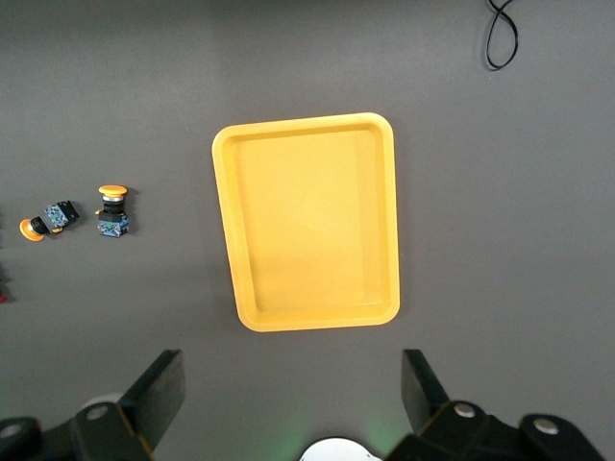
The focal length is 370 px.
Can you measure the surface at 72,102 to the surface at 43,40? Roughly is fine.
Answer:
roughly 92mm
How far is the surface at 440,367 from the surface at 193,248? Roughly is fine.
Answer:
roughly 475mm
The surface at 72,102 — depth? Roughly is fine.
Answer:
roughly 572mm
is the surface at 440,367 closer than 300mm to the camera
Write 1 for yes and 0 for no.
Answer:
0
The surface at 193,248 is how far from the camera? Roughly is fine.
Answer:
roughly 621mm
